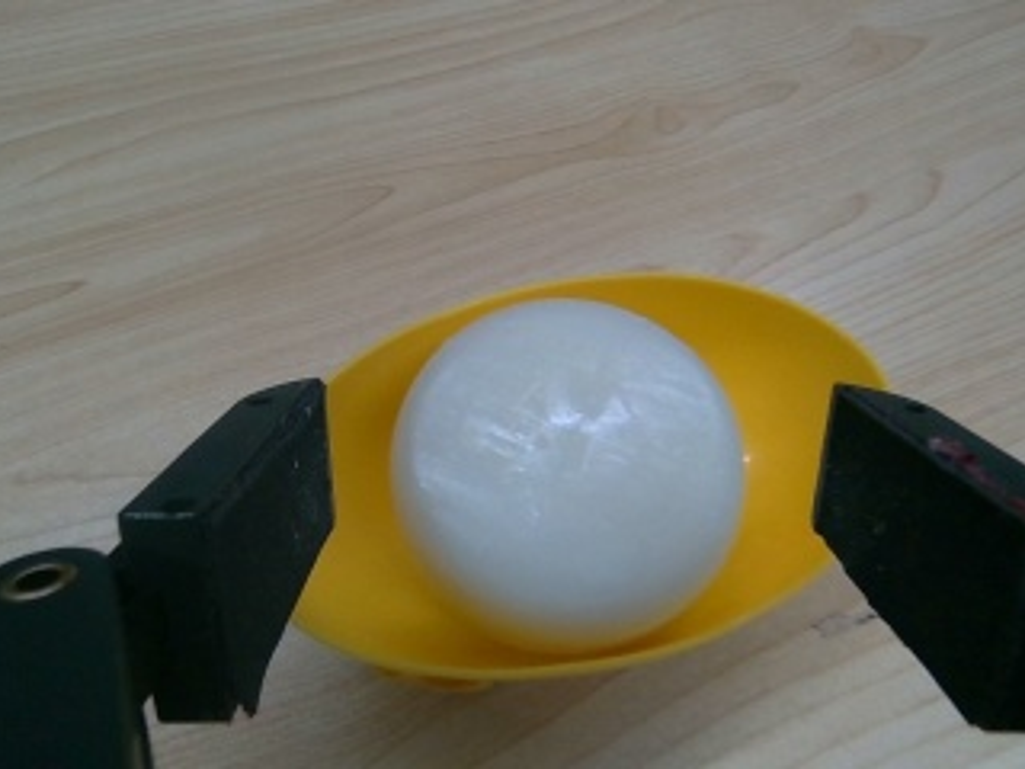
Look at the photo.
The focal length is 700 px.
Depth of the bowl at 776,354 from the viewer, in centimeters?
15.4 cm
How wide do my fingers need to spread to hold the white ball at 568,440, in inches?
2.4 in
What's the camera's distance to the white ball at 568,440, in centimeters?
12.0 cm
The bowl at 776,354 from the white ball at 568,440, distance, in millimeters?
62 mm
